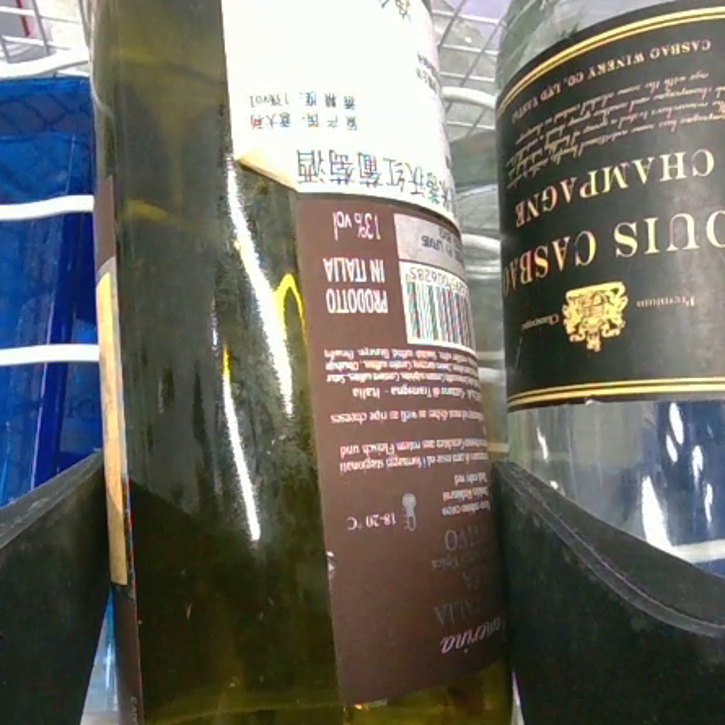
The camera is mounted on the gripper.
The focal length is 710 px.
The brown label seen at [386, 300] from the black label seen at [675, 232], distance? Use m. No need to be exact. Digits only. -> 0.06
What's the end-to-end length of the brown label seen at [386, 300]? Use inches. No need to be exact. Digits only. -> 3
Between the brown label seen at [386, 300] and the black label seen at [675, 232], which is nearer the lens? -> brown label
